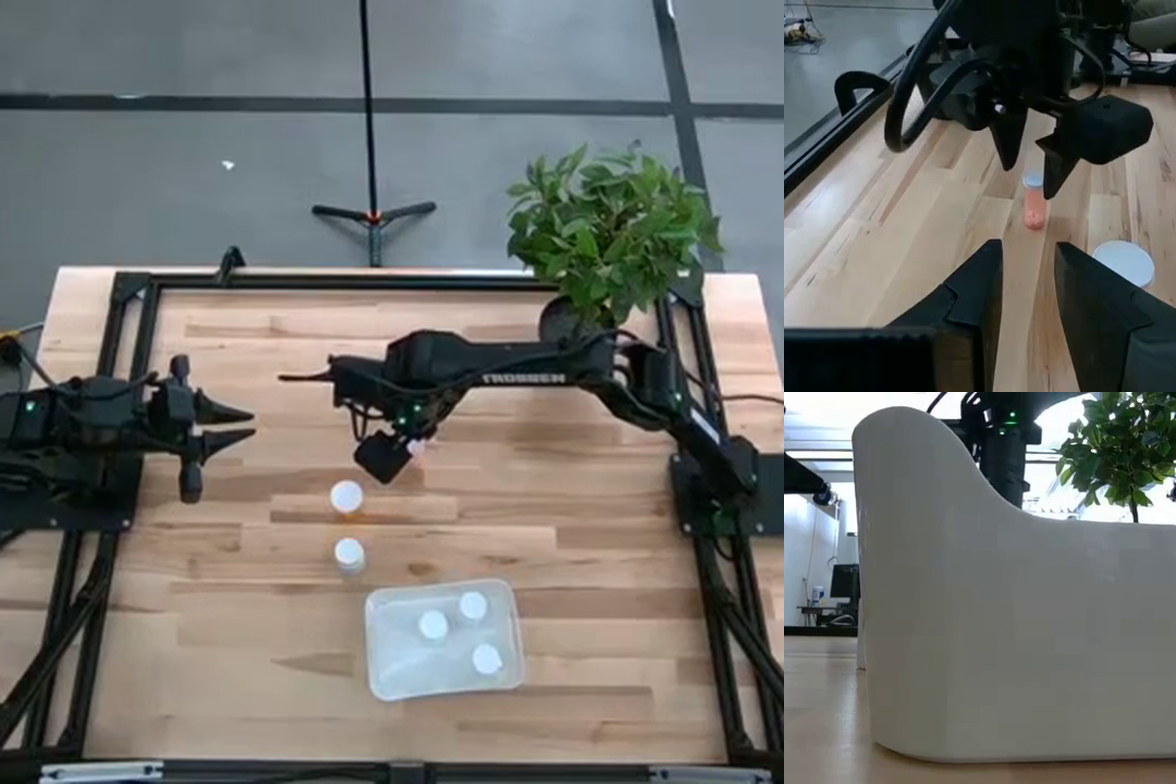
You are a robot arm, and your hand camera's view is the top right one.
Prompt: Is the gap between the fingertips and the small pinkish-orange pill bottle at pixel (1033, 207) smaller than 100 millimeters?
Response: no

